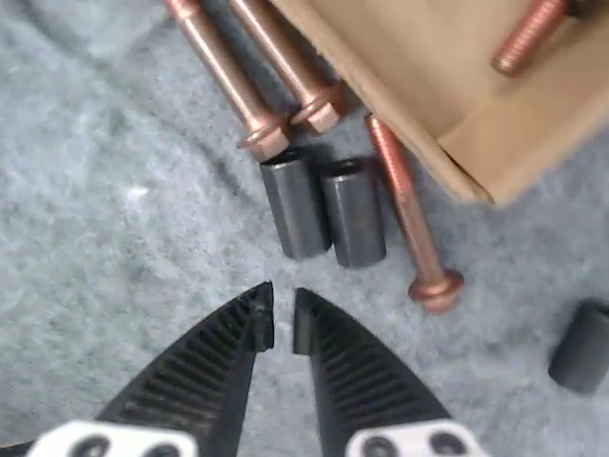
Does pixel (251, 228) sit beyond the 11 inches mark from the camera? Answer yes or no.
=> No.
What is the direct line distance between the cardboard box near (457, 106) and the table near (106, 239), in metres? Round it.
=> Around 0.13 metres.
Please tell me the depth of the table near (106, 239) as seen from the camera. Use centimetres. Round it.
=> Around 16 centimetres.
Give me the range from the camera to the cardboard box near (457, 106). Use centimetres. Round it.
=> Around 14 centimetres.
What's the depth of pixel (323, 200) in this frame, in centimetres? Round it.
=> Around 15 centimetres.
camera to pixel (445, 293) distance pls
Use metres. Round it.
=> Around 0.16 metres.
